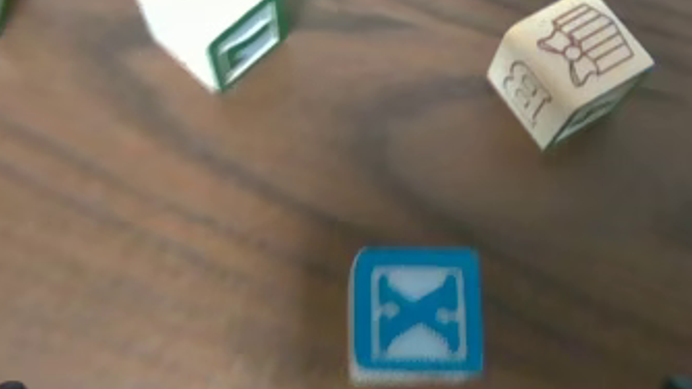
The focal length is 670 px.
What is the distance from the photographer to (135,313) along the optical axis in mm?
189

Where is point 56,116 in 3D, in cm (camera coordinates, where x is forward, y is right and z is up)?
(20.8, -9.0, 2.4)

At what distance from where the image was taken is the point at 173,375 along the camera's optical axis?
0.602ft

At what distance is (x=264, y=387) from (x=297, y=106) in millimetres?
85

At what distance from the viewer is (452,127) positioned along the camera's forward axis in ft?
0.690

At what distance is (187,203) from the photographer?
199 millimetres

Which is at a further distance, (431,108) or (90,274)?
(431,108)

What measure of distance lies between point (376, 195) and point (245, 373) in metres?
0.064

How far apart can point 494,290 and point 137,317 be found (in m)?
0.102

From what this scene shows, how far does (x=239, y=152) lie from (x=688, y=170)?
0.454 feet

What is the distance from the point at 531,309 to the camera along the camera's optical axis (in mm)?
193

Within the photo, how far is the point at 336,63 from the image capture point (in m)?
0.217

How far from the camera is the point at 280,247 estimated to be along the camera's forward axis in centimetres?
19.6

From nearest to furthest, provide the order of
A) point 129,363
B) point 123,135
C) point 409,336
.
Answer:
1. point 409,336
2. point 129,363
3. point 123,135

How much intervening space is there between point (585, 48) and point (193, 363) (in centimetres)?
13.9

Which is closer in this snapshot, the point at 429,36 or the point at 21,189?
the point at 21,189

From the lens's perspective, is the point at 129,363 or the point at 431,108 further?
the point at 431,108

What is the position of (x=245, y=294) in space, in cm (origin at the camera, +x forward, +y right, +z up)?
(19.1, -2.9, -2.9)

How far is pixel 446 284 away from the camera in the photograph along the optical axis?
0.532ft

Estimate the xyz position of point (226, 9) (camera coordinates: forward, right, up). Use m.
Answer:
(0.188, -0.033, 0.052)

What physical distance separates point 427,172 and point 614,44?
63mm

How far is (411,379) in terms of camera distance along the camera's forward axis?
185 mm

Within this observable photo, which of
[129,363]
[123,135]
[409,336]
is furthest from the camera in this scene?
[123,135]
